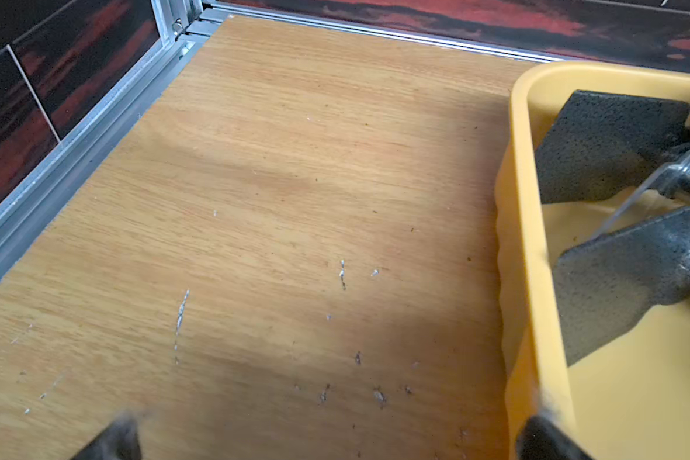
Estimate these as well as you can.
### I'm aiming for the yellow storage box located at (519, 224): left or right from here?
right

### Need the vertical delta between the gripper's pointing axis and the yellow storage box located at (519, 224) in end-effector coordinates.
11 millimetres up

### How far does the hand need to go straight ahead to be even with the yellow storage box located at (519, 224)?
81 millimetres

